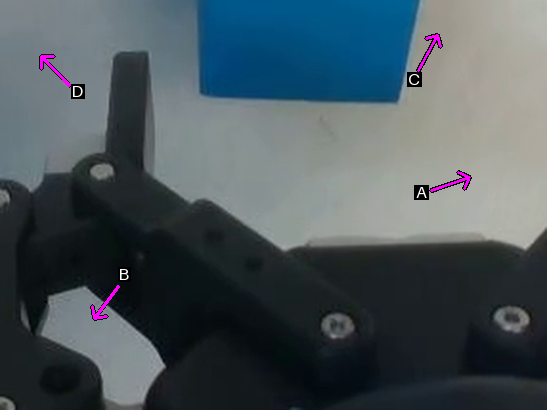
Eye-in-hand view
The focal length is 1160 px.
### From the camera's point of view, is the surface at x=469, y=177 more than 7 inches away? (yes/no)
yes

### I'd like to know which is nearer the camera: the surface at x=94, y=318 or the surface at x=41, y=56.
the surface at x=41, y=56

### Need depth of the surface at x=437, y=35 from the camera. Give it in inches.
13.3 inches

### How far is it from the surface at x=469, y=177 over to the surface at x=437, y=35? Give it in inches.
2.1 inches

